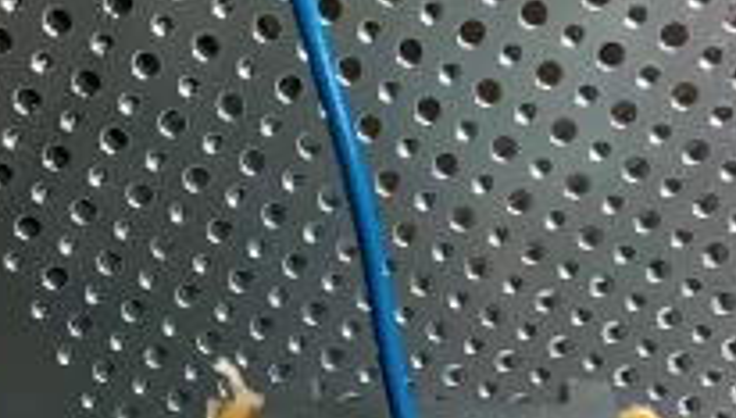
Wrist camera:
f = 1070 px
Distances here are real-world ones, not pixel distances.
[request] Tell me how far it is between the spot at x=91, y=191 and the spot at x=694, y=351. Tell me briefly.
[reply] Approximately 219 mm.
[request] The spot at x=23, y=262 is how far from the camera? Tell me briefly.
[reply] Its depth is about 375 mm.
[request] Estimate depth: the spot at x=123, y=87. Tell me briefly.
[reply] 348 mm from the camera.
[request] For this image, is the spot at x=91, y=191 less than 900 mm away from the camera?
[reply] Yes
